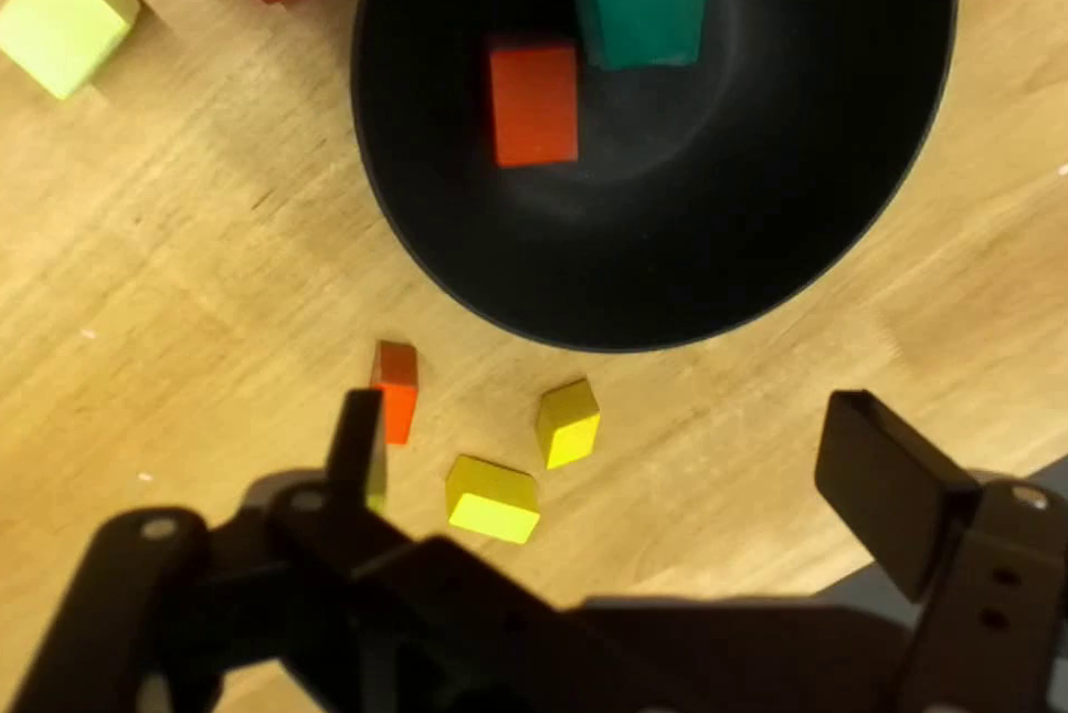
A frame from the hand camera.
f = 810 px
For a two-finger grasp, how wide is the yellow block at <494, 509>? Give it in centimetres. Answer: Around 4.3 cm.
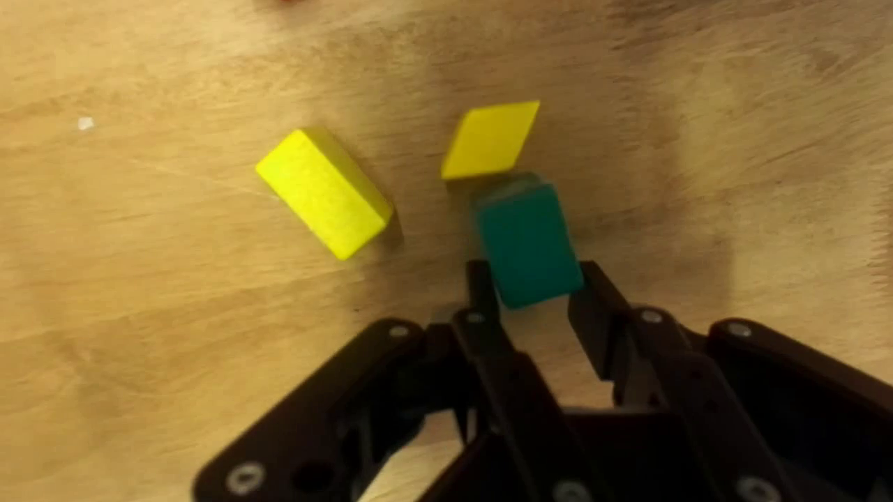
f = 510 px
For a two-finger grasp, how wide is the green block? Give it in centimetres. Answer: Around 2.4 cm.
